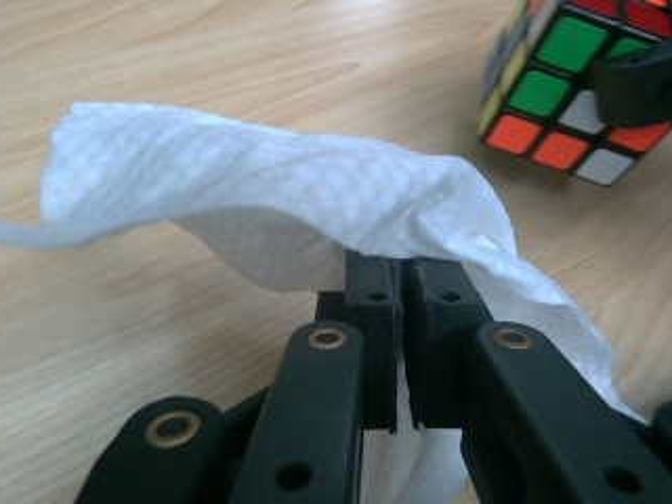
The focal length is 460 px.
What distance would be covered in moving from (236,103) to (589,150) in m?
0.14

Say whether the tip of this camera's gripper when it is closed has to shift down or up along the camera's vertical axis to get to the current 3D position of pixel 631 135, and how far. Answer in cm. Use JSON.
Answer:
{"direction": "up", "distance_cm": 4.6}

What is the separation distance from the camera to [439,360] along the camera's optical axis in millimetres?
76

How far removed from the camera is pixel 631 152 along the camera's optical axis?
155 millimetres

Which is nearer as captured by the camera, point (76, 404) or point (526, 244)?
point (76, 404)

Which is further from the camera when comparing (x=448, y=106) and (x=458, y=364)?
(x=448, y=106)

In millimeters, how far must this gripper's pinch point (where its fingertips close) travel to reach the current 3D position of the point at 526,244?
93

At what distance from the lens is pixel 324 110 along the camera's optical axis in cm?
19.8

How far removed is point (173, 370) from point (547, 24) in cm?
15.0

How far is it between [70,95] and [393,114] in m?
0.13

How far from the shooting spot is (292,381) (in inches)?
2.43

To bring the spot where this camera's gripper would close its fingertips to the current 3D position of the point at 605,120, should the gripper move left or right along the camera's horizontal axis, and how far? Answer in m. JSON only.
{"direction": "right", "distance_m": 0.072}

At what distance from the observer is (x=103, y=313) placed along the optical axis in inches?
5.40

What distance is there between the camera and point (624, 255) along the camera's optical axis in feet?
0.62

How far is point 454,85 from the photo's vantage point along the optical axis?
0.22 metres

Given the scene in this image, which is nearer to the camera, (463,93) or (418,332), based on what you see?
(418,332)

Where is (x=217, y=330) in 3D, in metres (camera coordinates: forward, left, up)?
(0.141, 0.036, -0.024)

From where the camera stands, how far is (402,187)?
94mm

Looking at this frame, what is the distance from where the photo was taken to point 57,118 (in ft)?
0.56

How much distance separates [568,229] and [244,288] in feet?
0.45

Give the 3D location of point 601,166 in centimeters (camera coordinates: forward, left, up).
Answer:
(16.3, -9.7, 3.1)

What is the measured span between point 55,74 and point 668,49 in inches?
8.29

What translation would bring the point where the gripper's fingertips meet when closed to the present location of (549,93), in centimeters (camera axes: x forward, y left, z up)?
(3.4, -5.6, 5.9)

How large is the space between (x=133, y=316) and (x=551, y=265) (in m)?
0.15

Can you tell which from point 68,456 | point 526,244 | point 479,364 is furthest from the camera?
point 526,244

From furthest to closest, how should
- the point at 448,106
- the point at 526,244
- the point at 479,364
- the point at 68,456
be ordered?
1. the point at 448,106
2. the point at 526,244
3. the point at 68,456
4. the point at 479,364

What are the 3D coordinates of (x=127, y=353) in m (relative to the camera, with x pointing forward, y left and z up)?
(0.133, 0.060, -0.029)
